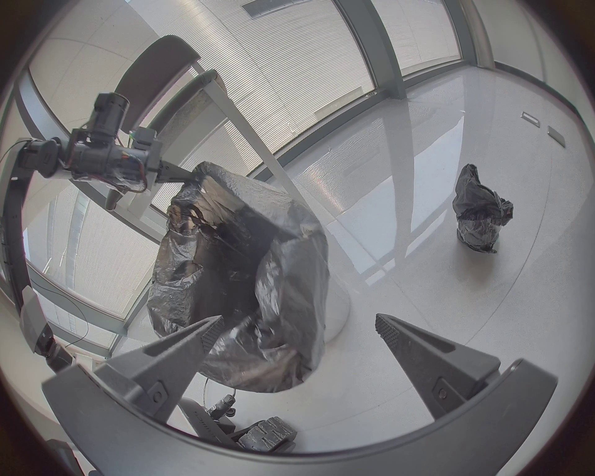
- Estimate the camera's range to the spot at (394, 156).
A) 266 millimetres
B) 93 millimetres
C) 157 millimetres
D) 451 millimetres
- D
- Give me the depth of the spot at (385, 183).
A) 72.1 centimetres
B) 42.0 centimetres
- B
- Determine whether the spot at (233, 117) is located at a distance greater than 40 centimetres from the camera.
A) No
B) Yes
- A
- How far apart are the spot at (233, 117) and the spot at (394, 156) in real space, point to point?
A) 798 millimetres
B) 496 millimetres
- B
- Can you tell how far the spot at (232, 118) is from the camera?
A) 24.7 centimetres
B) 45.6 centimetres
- A
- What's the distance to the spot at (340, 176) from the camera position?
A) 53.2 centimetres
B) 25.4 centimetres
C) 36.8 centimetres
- A
